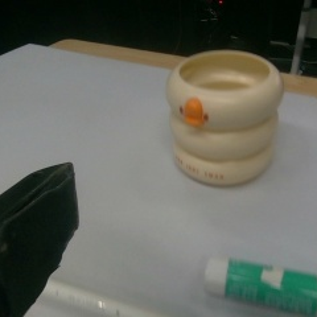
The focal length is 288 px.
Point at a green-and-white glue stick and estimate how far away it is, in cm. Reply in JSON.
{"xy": [283, 292], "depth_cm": 17.9}
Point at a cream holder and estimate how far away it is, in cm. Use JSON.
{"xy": [224, 115], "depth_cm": 22.1}
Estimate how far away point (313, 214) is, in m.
0.248
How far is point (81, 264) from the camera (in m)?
0.226
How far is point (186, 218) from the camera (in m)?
0.253
